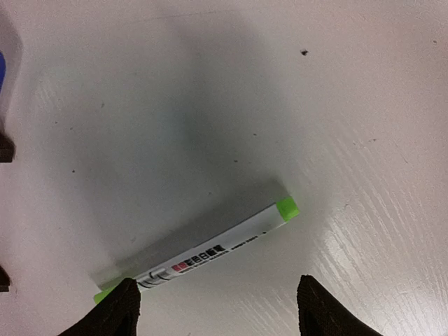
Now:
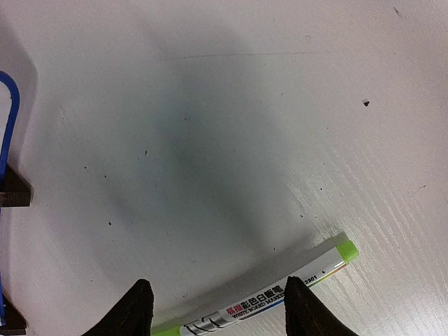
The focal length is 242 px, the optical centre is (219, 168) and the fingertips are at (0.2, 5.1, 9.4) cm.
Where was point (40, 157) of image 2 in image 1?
[22, 118]
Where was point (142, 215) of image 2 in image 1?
[99, 161]
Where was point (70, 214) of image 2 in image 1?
[43, 165]
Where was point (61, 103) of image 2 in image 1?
[43, 70]
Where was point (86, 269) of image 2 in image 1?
[55, 217]
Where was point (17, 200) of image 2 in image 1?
[2, 157]
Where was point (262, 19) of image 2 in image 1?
out of view
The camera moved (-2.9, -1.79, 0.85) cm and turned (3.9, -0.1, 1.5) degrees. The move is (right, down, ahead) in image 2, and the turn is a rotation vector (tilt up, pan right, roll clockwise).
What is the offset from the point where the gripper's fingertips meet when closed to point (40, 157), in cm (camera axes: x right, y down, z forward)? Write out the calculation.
Same point in image 1: (22, 118)
Lens distortion: too large to triangulate
Depth ≈ 13.4 cm
Right of the camera ≈ -12.2 cm
Down from the camera ≈ -0.7 cm
Offset = (right, down, depth) - fingertips = (-12.2, -0.7, 13.4) - (0.2, 5.1, 9.4) = (-12.4, -5.8, 4.0) cm
Is that point where the fingertips would close? no
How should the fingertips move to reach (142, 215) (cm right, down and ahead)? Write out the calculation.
Same point in image 1: (99, 161)
Lens distortion: too large to triangulate
Depth ≈ 11.9 cm
Right of the camera ≈ -4.0 cm
Down from the camera ≈ 2.4 cm
Offset = (right, down, depth) - fingertips = (-4.0, 2.4, 11.9) - (0.2, 5.1, 9.4) = (-4.2, -2.7, 2.5) cm
Is that point where the fingertips would close? no
